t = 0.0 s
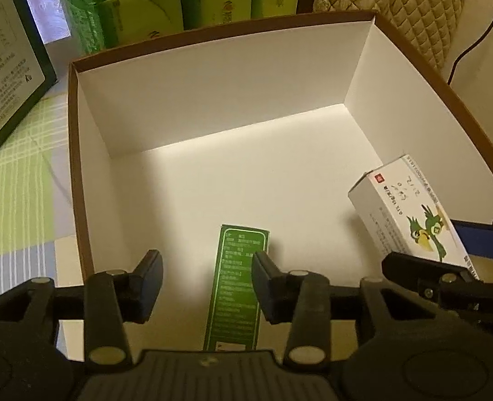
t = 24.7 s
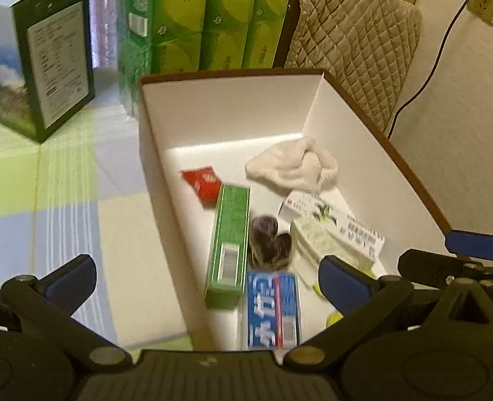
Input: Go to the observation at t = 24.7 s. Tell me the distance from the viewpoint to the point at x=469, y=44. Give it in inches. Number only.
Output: 23.8
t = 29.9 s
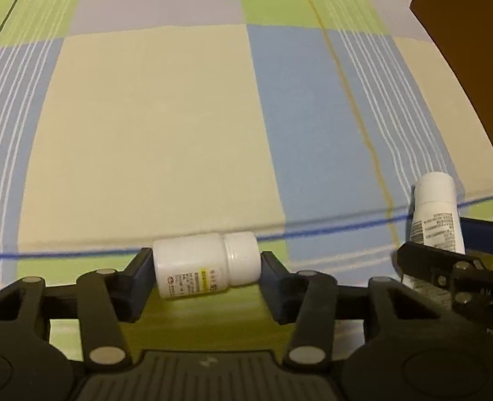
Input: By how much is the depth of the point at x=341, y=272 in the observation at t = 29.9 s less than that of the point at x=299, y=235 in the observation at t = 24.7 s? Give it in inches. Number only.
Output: 6.9
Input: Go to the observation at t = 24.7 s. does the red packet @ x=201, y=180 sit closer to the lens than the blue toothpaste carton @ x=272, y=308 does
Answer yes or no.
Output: No
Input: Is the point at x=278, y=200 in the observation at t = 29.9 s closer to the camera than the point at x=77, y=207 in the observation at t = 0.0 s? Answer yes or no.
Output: No
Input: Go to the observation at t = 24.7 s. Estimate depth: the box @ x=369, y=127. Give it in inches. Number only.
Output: 14.9
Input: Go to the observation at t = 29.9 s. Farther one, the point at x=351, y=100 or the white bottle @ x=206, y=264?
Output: point at x=351, y=100
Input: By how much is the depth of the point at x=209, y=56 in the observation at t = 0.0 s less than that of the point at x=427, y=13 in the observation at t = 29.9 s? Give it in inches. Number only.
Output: 2.6
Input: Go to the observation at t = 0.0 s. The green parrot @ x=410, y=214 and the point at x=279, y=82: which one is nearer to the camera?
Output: green parrot @ x=410, y=214
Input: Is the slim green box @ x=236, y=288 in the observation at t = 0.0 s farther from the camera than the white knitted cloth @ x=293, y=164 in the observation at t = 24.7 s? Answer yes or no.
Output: No
